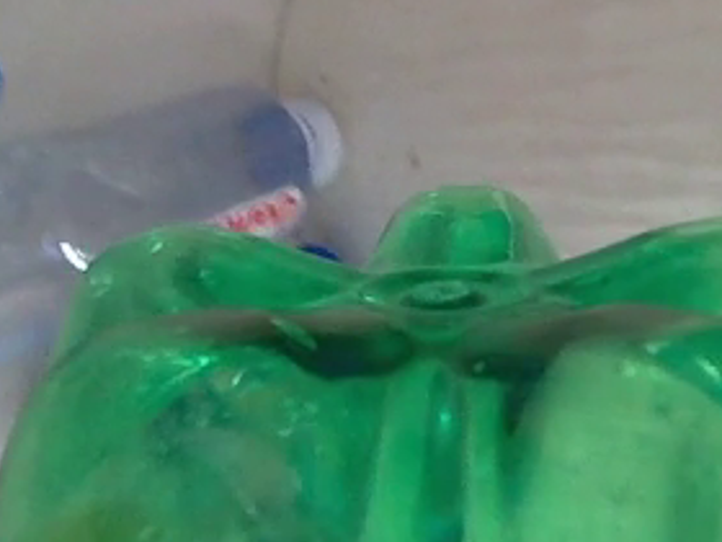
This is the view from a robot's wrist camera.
<question>Compute the depth of point column 607, row 117 in camera coordinates. Round it. Tell me briefly.</question>
<answer>Point column 607, row 117 sits 11 in from the camera.</answer>
<question>the depth at point column 370, row 112? Round it. Tell me briefly.</question>
<answer>From where the picture was taken, point column 370, row 112 is about 14 in away.</answer>
<question>What's the distance between point column 119, row 21 and point column 607, row 117? Round it. Tell me briefly.</question>
<answer>Between point column 119, row 21 and point column 607, row 117, the distance is 6 in.</answer>
<question>distance from camera to point column 434, row 520? Round it. Tell me briefly.</question>
<answer>Relative to the camera, point column 434, row 520 sits at a depth of 3 in.</answer>
